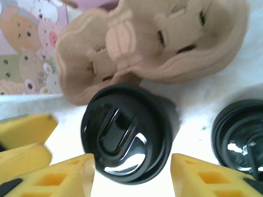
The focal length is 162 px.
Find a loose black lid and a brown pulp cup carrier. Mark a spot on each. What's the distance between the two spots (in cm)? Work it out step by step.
Loose black lid: at (240, 140), depth ≈ 15.3 cm
Brown pulp cup carrier: at (156, 41), depth ≈ 17.6 cm
Gap across the image ≈ 12.9 cm
Depth gap = 17.6 − 15.3 = 2.3 cm
Distance = √(gap across the image² + depth gap²) = √(12.9² + 2.3²) = 13.1 cm
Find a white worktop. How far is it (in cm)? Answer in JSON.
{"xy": [197, 106], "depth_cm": 21.5}
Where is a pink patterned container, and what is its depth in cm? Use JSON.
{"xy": [25, 45], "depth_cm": 24.2}
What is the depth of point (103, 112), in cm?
13.2
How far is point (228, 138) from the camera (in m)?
0.158
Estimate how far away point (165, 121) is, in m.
0.124
